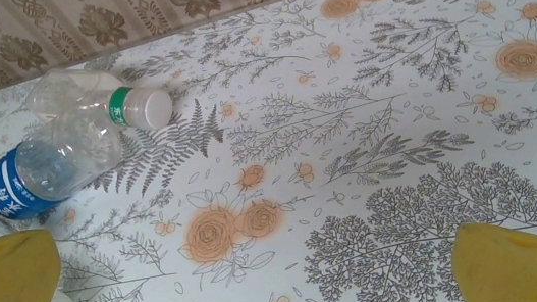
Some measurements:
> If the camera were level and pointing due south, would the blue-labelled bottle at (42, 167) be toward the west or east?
east
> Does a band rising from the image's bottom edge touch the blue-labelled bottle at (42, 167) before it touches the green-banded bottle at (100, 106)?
yes
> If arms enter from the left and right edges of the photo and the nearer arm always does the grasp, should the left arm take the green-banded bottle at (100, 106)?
yes
